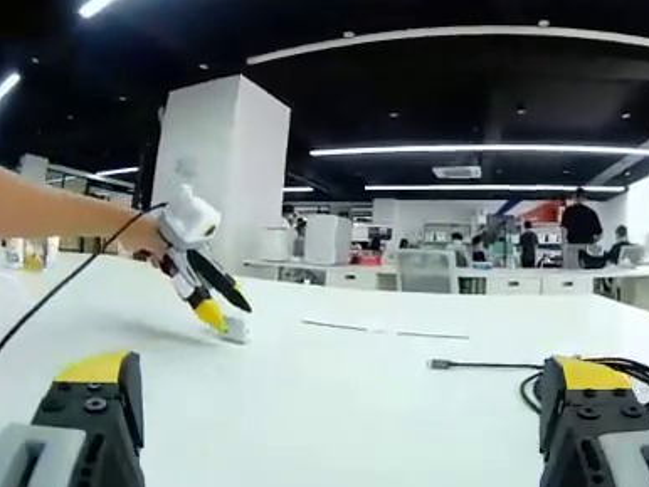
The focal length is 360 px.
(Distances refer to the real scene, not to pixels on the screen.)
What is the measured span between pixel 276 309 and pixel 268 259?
2.363 meters

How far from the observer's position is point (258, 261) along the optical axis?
3184mm

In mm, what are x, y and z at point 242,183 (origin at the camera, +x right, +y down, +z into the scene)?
(-805, -578, 3401)

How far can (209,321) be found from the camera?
454mm

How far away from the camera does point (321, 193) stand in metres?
5.525

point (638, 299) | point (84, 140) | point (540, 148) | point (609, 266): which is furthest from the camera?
point (84, 140)

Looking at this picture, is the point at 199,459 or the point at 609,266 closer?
the point at 199,459

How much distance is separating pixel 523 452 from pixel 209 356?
0.353 metres

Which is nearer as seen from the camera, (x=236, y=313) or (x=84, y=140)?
(x=236, y=313)

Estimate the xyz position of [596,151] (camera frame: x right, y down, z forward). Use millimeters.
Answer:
(4311, -1348, 4290)

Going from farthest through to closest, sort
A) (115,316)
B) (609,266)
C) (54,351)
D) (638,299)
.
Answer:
(609,266), (638,299), (115,316), (54,351)

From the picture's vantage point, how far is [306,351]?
46.6 cm

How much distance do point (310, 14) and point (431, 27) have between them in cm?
106.2

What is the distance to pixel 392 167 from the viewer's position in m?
5.182

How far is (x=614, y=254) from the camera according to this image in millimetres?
3668

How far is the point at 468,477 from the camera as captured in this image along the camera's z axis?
171 mm

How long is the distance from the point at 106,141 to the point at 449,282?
5.633 meters

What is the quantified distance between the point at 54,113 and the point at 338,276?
193.49 inches

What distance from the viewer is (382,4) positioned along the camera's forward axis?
236.6 cm

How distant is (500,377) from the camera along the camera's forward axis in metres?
0.348

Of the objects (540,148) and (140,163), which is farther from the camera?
(540,148)

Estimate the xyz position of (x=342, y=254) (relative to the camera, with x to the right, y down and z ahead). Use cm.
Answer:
(14.7, 9.2, 295.4)

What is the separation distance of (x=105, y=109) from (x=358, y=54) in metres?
3.586
